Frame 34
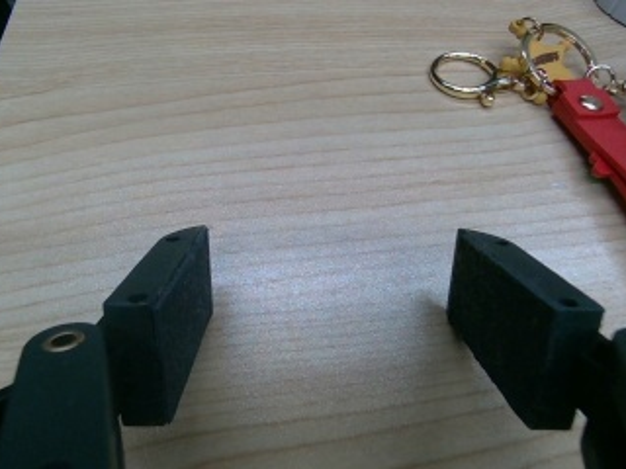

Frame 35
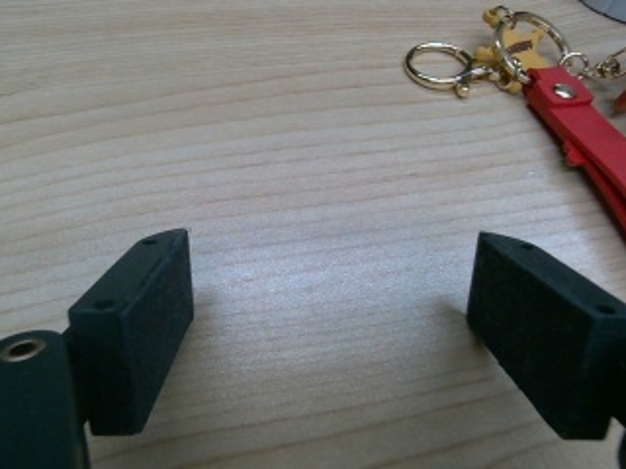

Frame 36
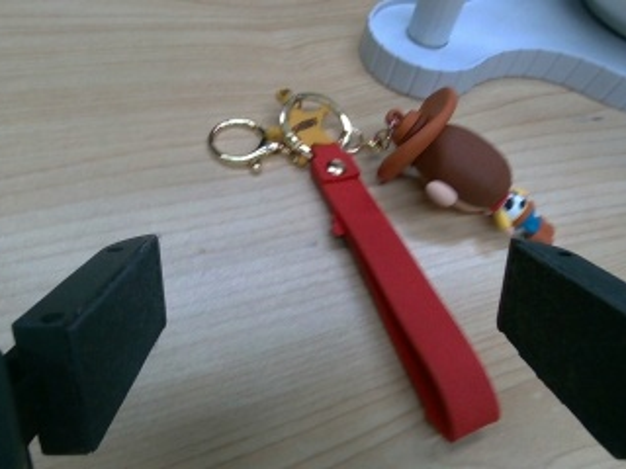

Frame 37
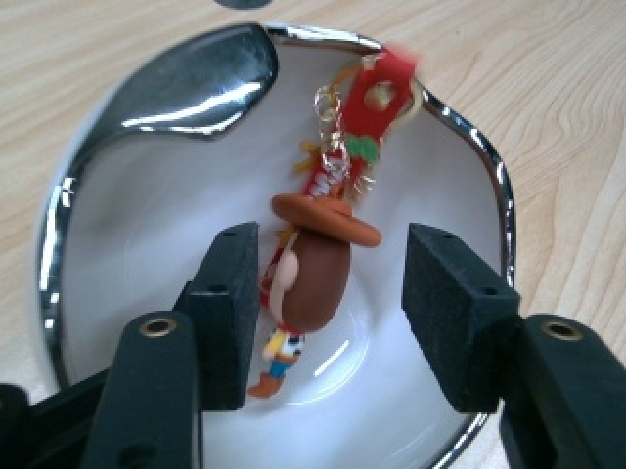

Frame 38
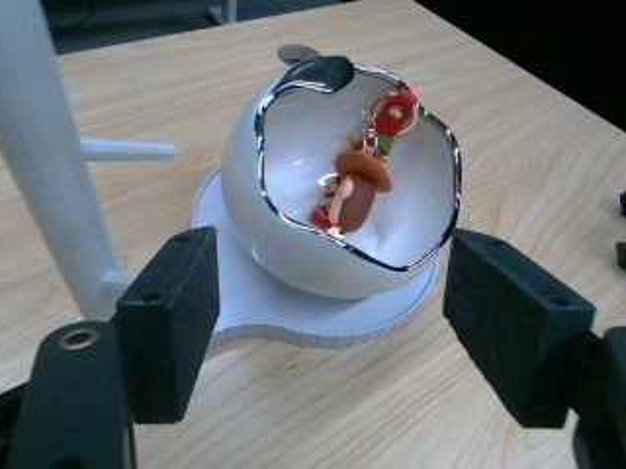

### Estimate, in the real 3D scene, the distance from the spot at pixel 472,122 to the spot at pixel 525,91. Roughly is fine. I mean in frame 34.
1 inch

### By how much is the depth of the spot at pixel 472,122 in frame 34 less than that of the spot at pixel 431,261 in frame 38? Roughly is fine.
3 inches

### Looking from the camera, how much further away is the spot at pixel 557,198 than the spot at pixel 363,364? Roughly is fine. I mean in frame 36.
2 inches

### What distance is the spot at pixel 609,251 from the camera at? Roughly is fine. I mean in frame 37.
9 inches

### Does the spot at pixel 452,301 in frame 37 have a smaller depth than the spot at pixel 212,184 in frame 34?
yes

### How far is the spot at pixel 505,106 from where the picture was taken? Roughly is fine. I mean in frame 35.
6 inches

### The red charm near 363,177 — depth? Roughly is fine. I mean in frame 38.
10 inches

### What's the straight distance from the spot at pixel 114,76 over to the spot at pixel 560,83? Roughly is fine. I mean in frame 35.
6 inches

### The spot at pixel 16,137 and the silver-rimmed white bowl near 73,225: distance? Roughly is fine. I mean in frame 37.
7 inches

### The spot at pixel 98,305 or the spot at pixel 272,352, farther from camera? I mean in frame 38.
the spot at pixel 272,352

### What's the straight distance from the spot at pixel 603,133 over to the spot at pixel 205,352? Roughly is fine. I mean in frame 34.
5 inches

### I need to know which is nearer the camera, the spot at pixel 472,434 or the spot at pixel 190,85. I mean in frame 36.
the spot at pixel 472,434

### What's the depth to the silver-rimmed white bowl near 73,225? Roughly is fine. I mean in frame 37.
3 inches

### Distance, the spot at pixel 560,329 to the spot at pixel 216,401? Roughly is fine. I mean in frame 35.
3 inches

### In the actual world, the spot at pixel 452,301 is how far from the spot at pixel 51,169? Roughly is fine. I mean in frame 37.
8 inches

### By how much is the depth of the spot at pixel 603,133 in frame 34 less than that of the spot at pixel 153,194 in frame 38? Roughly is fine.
6 inches

